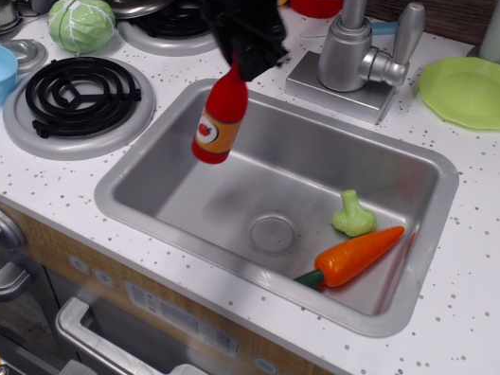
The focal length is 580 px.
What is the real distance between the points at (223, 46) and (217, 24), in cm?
2.3
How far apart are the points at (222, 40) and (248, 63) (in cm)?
3.7
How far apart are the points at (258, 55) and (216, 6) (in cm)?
4.4
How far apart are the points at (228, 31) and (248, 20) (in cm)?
5.5
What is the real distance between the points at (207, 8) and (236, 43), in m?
0.038
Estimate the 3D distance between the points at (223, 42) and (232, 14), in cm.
5.1
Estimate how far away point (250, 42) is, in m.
0.381
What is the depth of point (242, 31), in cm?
38.3
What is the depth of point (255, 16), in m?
0.368
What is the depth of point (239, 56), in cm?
39.8
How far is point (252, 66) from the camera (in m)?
0.400
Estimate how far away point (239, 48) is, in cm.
38.9
